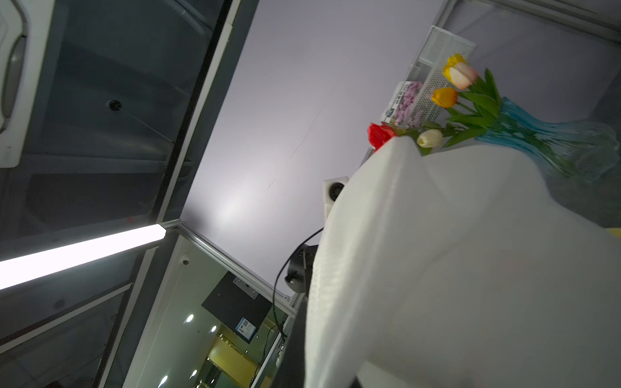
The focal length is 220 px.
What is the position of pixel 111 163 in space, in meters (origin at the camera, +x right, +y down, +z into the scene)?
(-1.849, -0.265, 2.078)

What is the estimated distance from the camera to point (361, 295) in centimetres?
7.3

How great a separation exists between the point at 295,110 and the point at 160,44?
7.135 feet

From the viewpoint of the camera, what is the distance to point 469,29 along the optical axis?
0.59m

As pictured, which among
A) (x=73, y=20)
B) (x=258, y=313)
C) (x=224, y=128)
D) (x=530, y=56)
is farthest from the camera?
(x=73, y=20)

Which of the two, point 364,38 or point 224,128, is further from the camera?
point 224,128

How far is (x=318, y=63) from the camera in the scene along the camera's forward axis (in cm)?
69.5

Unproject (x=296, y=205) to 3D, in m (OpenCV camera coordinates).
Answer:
(-0.046, 0.034, 0.741)

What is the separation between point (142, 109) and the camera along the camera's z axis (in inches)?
84.99

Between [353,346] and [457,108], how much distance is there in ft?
1.68

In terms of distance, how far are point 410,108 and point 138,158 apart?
8.847ft

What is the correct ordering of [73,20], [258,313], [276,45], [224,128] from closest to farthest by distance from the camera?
[276,45] → [224,128] → [258,313] → [73,20]

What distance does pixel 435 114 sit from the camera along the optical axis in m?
0.46

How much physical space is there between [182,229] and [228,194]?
228 mm

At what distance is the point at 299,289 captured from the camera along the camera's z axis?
0.945 ft

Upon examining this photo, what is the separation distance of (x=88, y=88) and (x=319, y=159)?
2.15 metres

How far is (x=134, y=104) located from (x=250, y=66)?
1.99m

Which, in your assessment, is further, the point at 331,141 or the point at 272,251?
the point at 272,251

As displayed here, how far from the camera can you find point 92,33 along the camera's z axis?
162.1 cm

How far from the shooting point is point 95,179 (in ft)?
6.55

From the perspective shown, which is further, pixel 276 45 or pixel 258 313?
pixel 258 313

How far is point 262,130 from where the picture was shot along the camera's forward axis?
76.1cm

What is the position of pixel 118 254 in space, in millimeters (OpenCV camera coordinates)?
(-518, 151, 609)
